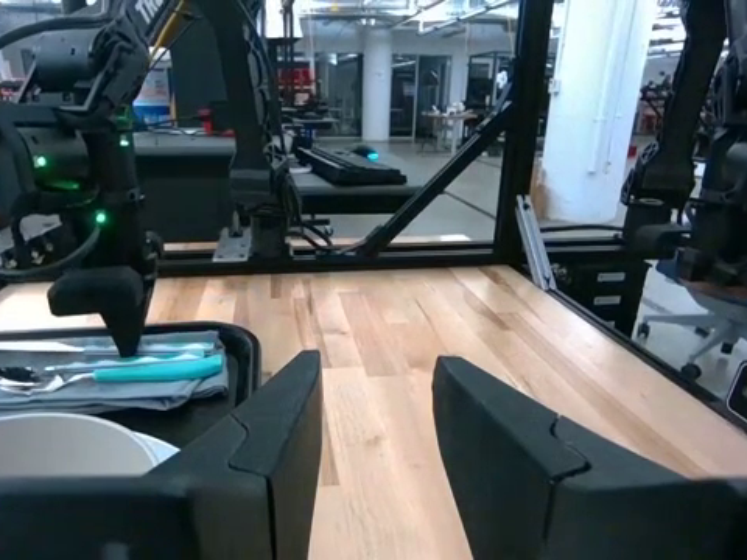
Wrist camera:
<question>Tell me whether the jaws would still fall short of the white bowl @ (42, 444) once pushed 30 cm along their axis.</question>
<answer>No</answer>
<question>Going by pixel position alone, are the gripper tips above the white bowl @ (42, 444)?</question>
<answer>Yes</answer>
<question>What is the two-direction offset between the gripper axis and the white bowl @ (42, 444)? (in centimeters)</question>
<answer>Left: 16.9 cm, down: 11.9 cm</answer>
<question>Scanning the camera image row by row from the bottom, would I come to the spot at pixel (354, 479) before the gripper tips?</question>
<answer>Yes</answer>
